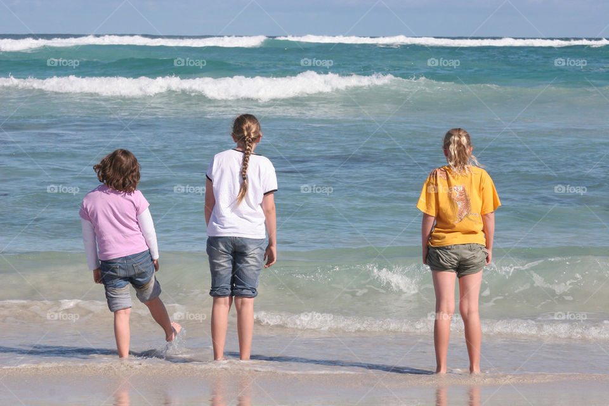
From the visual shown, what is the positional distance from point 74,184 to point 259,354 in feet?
34.2

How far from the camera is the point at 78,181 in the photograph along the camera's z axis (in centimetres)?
1937

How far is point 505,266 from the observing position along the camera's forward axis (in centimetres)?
1294

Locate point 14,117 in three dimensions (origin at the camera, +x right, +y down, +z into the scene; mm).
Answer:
(-6828, -2027, 31500)

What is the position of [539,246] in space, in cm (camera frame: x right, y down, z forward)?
(255, 47, 1447)

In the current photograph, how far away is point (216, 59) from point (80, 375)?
52186 millimetres

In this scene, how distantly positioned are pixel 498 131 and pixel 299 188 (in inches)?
362

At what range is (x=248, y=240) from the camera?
308 inches

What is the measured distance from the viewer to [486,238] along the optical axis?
26.2 feet

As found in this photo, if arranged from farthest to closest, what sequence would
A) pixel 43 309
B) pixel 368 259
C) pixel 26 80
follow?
pixel 26 80, pixel 368 259, pixel 43 309

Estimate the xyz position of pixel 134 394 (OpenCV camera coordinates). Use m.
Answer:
(-0.88, 1.00, 6.96)

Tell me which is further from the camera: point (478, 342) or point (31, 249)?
point (31, 249)

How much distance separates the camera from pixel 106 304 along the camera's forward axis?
11203 mm

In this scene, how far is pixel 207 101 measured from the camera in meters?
37.6

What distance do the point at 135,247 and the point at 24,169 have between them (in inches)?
522

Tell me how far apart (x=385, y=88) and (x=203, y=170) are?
19842 millimetres

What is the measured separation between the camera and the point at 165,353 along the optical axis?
897cm

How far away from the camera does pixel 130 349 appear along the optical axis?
30.1 ft

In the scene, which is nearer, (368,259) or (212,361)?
(212,361)

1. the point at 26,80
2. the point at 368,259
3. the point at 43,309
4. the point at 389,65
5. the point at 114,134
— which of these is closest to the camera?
the point at 43,309

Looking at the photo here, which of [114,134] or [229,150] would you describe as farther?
[114,134]

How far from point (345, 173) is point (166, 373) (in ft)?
43.6

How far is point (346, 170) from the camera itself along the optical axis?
21.2m
